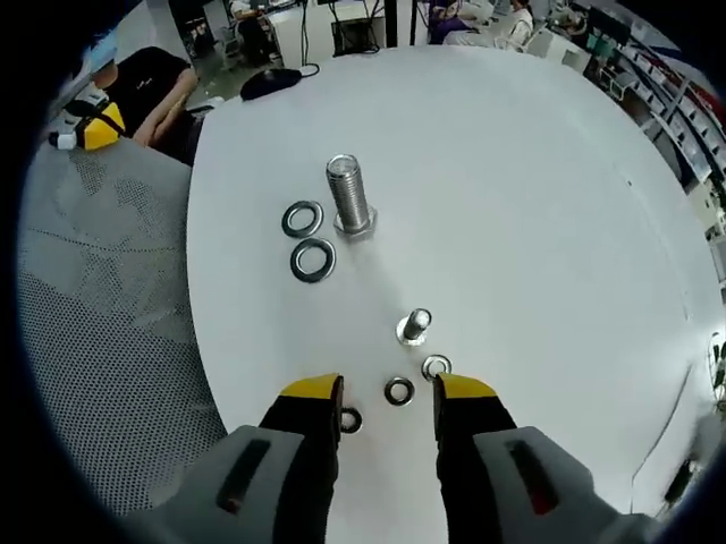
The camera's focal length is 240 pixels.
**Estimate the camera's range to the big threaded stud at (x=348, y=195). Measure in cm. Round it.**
~14 cm

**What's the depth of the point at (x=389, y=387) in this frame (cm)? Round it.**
~14 cm

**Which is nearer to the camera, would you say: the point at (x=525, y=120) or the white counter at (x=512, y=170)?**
the white counter at (x=512, y=170)

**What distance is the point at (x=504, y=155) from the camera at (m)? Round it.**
~0.21 m

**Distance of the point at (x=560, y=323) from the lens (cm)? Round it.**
~15 cm

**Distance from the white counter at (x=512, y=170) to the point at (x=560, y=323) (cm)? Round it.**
~15 cm

